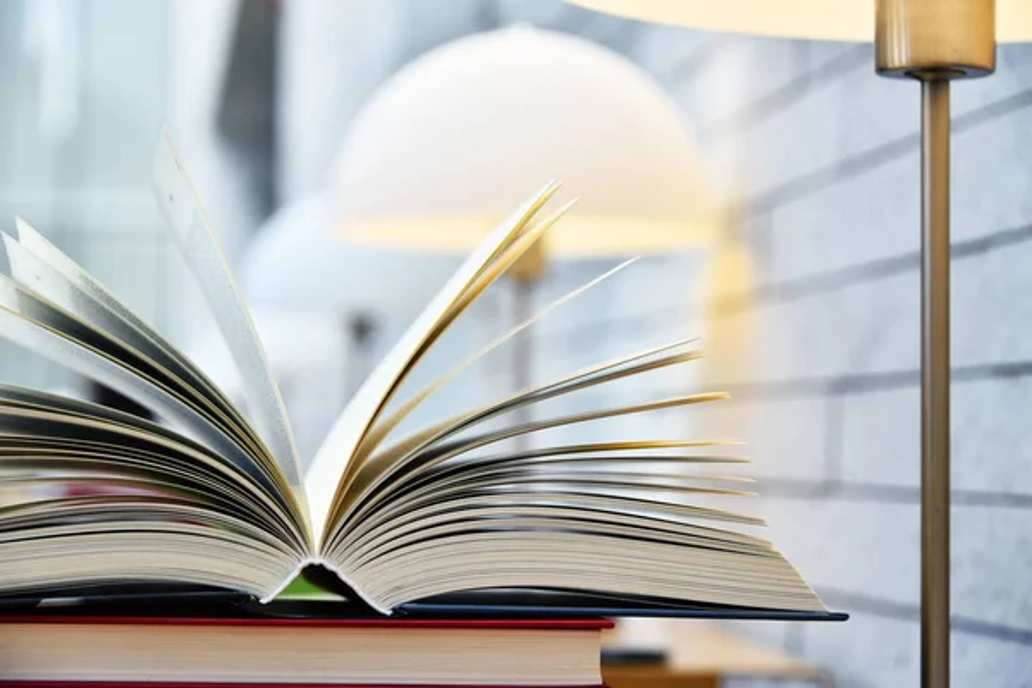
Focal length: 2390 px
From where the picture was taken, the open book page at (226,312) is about 74 centimeters away.
